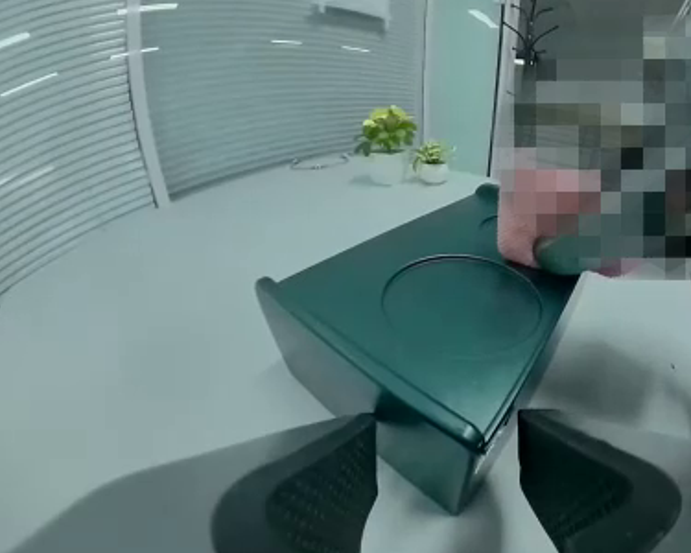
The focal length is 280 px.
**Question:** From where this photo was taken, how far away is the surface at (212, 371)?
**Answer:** About 20.7 centimeters.

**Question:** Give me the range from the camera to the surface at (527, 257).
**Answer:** About 12.8 centimeters.

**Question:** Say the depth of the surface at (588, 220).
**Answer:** About 8.7 centimeters.

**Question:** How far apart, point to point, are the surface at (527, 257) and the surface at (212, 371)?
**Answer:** About 22.8 centimeters.

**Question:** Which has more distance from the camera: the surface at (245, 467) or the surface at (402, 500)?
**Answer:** The surface at (402, 500).

